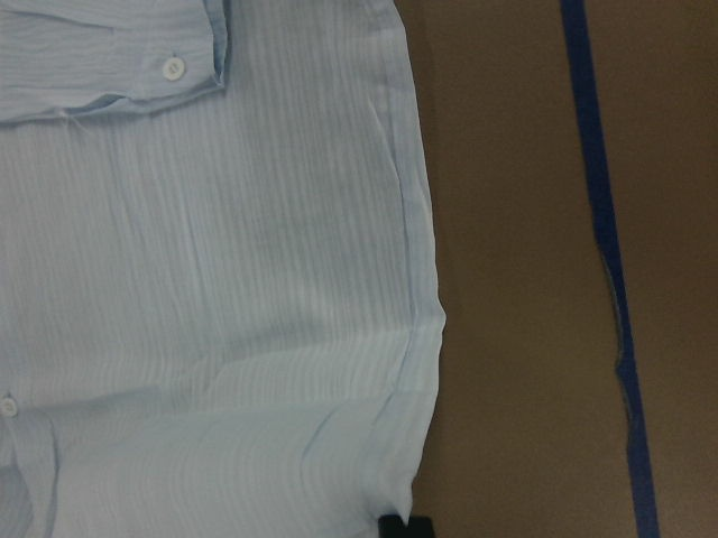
Where along the depth axis is point (84, 49), counting from the camera?
about 0.280 meters
What's the camera-distance offset of point (139, 295) beyond point (350, 407)?
about 0.050 meters
How far is point (303, 506) from me, looking through this camera?
about 0.198 meters
How far does the camera sit from point (107, 145)?
about 0.287 meters
More than 0.18 meters between the camera and point (512, 482)? Answer yes or no.
yes
What's the camera depth reading for point (562, 54)?
about 0.231 meters
